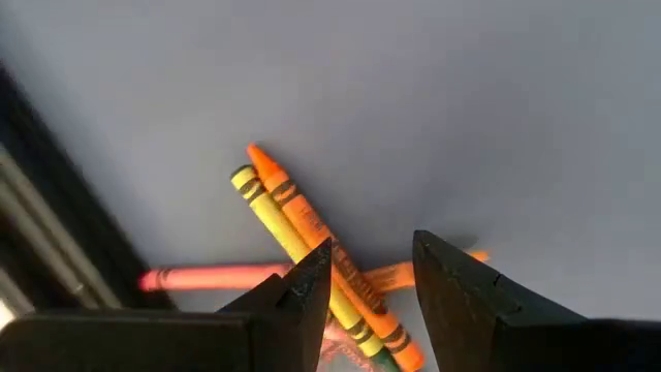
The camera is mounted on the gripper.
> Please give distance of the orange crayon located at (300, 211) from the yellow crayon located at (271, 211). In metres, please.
0.010 meters.
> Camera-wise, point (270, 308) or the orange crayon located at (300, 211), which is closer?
Point (270, 308).
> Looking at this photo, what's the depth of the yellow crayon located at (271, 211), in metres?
0.115 meters.
